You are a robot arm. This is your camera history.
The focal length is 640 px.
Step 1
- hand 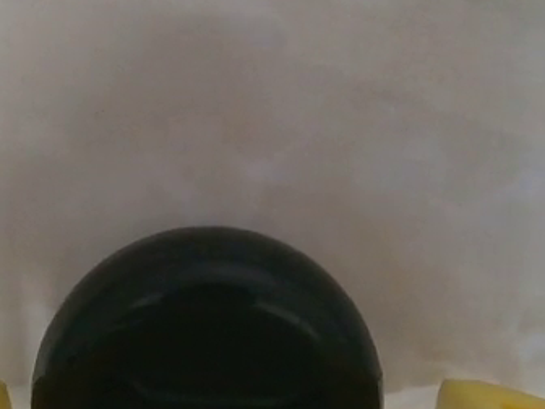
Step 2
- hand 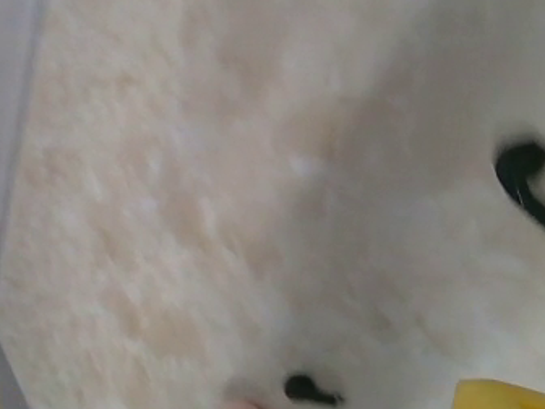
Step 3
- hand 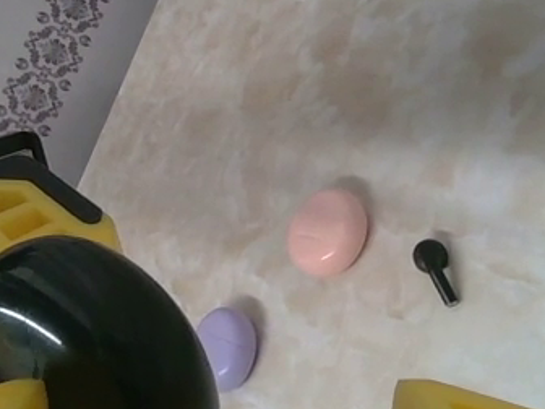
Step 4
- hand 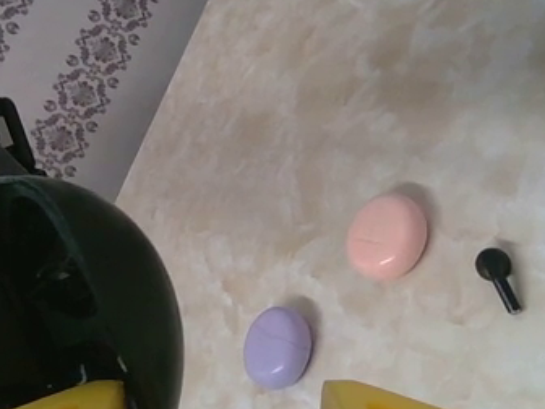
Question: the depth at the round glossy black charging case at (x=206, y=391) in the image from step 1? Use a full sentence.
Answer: The camera sees the round glossy black charging case at (x=206, y=391) in the image from step 1 at a depth of 0.084 meters.

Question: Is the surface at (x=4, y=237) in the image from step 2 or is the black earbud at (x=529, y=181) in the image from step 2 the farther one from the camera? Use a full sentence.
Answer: Of the surface at (x=4, y=237) in the image from step 2 and the black earbud at (x=529, y=181) in the image from step 2, the camera is farther from the surface at (x=4, y=237) in the image from step 2.

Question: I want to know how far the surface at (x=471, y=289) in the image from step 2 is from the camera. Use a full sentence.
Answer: Measured from the camera, the surface at (x=471, y=289) in the image from step 2 is 0.245 meters away.

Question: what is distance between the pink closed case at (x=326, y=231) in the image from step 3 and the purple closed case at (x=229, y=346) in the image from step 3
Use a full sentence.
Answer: As the crow flies, the pink closed case at (x=326, y=231) in the image from step 3 to the purple closed case at (x=229, y=346) in the image from step 3 is 0.090 meters.

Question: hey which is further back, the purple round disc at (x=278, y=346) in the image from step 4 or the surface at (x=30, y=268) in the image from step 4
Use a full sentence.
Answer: Of the purple round disc at (x=278, y=346) in the image from step 4 and the surface at (x=30, y=268) in the image from step 4, the one farther from the camera is the purple round disc at (x=278, y=346) in the image from step 4.

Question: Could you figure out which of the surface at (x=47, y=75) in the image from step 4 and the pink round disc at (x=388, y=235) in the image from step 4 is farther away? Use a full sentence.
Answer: Comparing the surface at (x=47, y=75) in the image from step 4 with the pink round disc at (x=388, y=235) in the image from step 4, the object at greater depth is the surface at (x=47, y=75) in the image from step 4.

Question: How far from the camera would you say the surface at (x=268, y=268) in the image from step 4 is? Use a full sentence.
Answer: The surface at (x=268, y=268) in the image from step 4 is at a depth of 0.449 meters.

